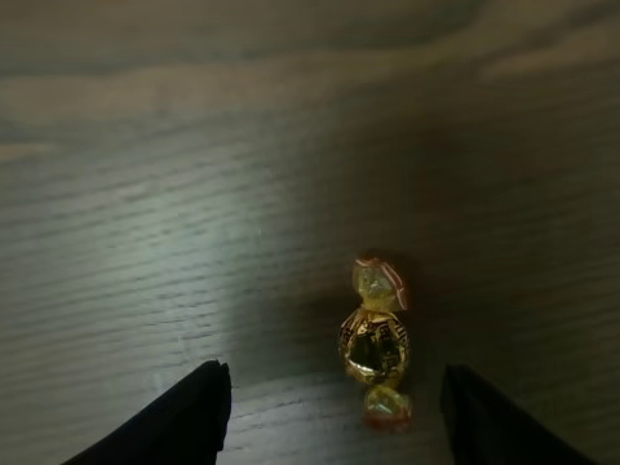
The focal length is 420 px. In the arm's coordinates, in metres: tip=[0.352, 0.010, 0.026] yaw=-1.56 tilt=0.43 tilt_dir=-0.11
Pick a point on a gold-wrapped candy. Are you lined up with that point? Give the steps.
Gold-wrapped candy: pixel (373, 341)
Going straight down, the gripper lands at: (337, 326)
Offset right in the image ≈ 0.011 m
Offset up in the image ≈ -0.002 m
Image right, in the arm's axes = (cos(yaw), sin(yaw)) = (cos(-1.56), sin(-1.56)) = (0.011, -1.000)
Image up, in the arm's axes = (-sin(yaw), cos(yaw)) = (1.000, 0.011)
Move = offset right × image right + offset up × image up = 0.011 × (0.011, -1.000) + (-0.002) × (1.000, 0.011) = (-0.002, -0.011) m
Target = tip + move = (0.352, 0.010) + (-0.002, -0.011) = (0.350, -0.001) m
Length of the move = √((-0.002)² + (-0.011)²) = 0.011 m
Lined up (within 0.02 m)? 0.011 < 0.02, so yes
